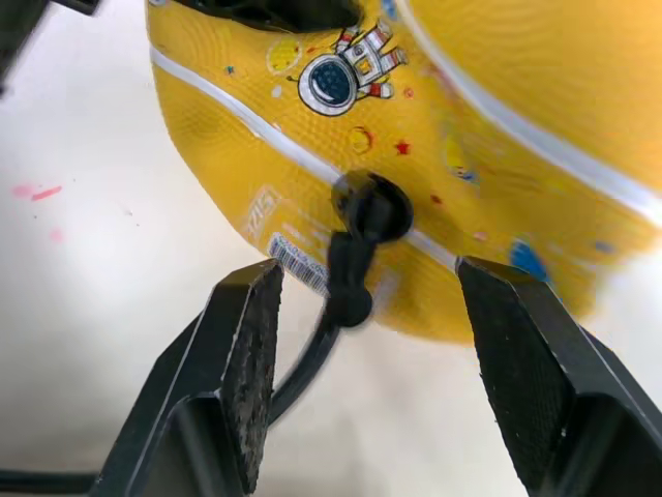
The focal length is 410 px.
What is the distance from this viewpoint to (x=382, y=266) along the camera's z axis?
0.418ft

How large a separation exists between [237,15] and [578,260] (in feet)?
0.380

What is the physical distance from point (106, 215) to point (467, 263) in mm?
179

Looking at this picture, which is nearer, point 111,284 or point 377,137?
point 377,137

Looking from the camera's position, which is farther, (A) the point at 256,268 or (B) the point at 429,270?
(B) the point at 429,270

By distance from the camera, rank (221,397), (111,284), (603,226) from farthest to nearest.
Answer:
(111,284) > (603,226) > (221,397)

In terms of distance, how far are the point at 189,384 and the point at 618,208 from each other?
3.44 inches

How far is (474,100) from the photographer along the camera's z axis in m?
0.093

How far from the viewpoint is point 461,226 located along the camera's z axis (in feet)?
0.380

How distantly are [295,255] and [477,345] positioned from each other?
0.224 feet

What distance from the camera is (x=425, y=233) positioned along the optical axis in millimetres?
121

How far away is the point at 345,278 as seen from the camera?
102 mm

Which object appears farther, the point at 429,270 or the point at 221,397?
the point at 429,270

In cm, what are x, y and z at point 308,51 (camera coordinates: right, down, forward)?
(-0.7, -5.9, 12.1)

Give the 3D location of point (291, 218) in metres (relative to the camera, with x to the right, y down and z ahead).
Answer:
(-0.014, -0.009, 0.136)

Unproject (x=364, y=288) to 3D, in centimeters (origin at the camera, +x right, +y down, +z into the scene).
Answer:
(0.9, 1.1, 10.5)

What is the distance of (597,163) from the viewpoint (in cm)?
8.0

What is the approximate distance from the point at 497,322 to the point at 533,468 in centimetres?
2.5

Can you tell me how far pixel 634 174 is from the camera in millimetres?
77

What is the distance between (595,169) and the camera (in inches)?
3.17

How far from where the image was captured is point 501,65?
83mm

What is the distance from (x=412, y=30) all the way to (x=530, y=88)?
0.118 ft

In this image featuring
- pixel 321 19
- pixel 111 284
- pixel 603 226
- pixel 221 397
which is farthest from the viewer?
pixel 111 284
